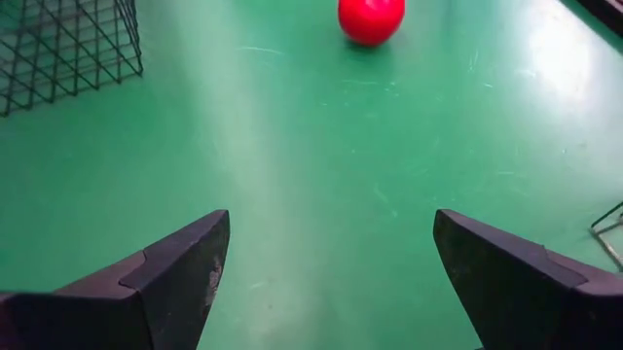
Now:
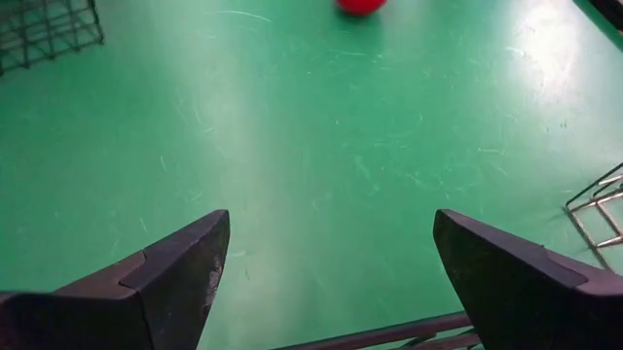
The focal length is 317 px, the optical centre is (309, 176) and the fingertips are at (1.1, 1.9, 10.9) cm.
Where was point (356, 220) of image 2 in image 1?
[375, 247]
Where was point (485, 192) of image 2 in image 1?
[506, 214]
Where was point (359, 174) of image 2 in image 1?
[377, 201]
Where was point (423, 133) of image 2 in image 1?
[440, 158]
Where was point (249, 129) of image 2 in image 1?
[267, 160]
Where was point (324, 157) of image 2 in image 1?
[342, 185]
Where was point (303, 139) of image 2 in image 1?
[320, 168]
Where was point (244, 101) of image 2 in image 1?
[262, 133]
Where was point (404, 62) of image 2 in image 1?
[416, 88]
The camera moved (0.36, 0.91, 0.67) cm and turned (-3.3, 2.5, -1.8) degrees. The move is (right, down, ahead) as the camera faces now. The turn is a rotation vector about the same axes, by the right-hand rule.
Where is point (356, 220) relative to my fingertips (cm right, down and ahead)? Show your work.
Match in image 1: (375, 247)
Lens distortion: small
With the camera's turn undone = (375, 247) rotated by (3.3, -2.5, 1.8) degrees = (358, 229)
Disparity in y = 229 - 220 = 9 px, too small to triangulate
Depth by eye ~ 25.2 cm
Right of the camera = (x - centre x) * depth / focal length = (356 - 309) * 25.2 / 317 = 3.7 cm
Down from the camera = (y - centre y) * depth / focal length = (220 - 176) * 25.2 / 317 = 3.5 cm
From the fingertips = (right, down, depth) - fingertips = (3.7, 3.5, 25.2) - (1.1, 1.9, 10.9) = (2.6, 1.6, 14.3) cm
Between the fingers? no
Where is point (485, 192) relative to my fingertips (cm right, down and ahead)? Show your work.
Match in image 1: (506, 214)
Lens distortion: small
With the camera's turn undone = (506, 214) rotated by (3.3, -2.5, 1.8) degrees = (485, 201)
Disparity in y = 201 - 192 = 9 px, too small to triangulate
Depth by eye ~ 25.9 cm
Right of the camera = (x - centre x) * depth / focal length = (485 - 309) * 25.9 / 317 = 14.4 cm
Down from the camera = (y - centre y) * depth / focal length = (192 - 176) * 25.9 / 317 = 1.3 cm
From the fingertips = (right, down, depth) - fingertips = (14.4, 1.3, 25.9) - (1.1, 1.9, 10.9) = (13.3, -0.6, 15.0) cm
Between the fingers? no
